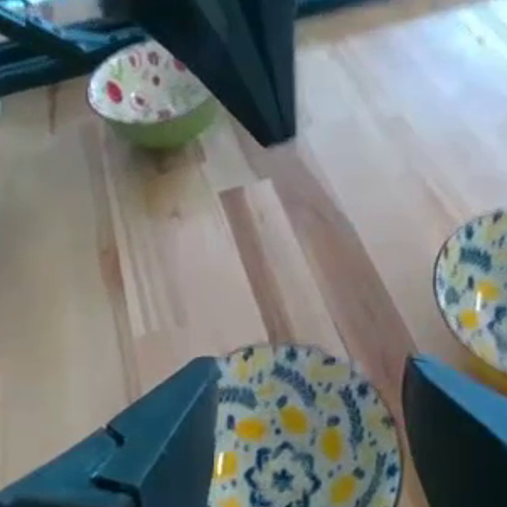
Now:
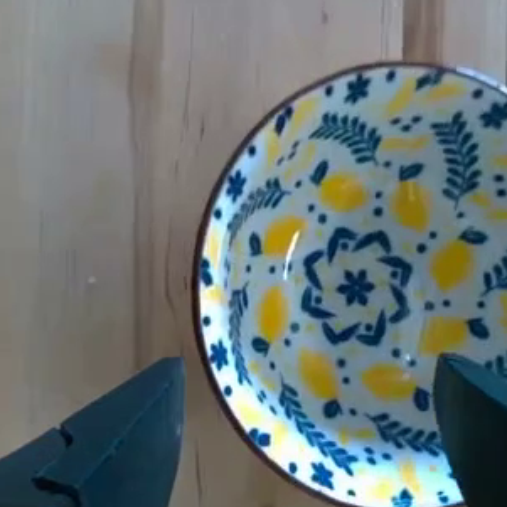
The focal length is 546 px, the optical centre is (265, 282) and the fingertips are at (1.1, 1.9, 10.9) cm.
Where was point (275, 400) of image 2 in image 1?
out of view
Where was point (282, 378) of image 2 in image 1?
out of view
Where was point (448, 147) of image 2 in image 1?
[288, 379]
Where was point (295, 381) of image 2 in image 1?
out of view
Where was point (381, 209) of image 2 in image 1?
[279, 429]
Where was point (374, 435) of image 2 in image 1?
out of view
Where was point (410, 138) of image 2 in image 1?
[265, 386]
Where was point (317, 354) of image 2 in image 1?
out of view
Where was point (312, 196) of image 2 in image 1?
[233, 437]
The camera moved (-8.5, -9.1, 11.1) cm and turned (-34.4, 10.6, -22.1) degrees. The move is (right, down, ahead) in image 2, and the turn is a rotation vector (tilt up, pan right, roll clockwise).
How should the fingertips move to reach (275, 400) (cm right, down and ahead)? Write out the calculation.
In image 1: out of view, so can't triangulate
Depth by eye ≈ 16.4 cm
Right of the camera = (x − centre x) × depth ÷ focal length = (275 − 265) × 16.4 ÷ 546 = 0.3 cm
Down from the camera = (y − centre y) × depth ÷ focal length = (400 − 282) × 16.4 ÷ 546 = 3.5 cm
Offset = (right, down, depth) − fingertips = (0.3, 3.5, 16.4) − (1.1, 1.9, 10.9) = (-0.8, 1.6, 5.5) cm
Is that point where the fingertips would close? no
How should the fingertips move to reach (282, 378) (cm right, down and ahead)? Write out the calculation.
In image 1: out of view, so can't triangulate
Depth by eye ≈ 17.7 cm
Right of the camera = (x − centre x) × depth ÷ focal length = (282 − 265) × 17.7 ÷ 546 = 0.6 cm
Down from the camera = (y − centre y) × depth ÷ focal length = (378 − 282) × 17.7 ÷ 546 = 3.1 cm
Offset = (right, down, depth) − fingertips = (0.6, 3.1, 17.7) − (1.1, 1.9, 10.9) = (-0.5, 1.2, 6.8) cm
Is that point where the fingertips would close? no
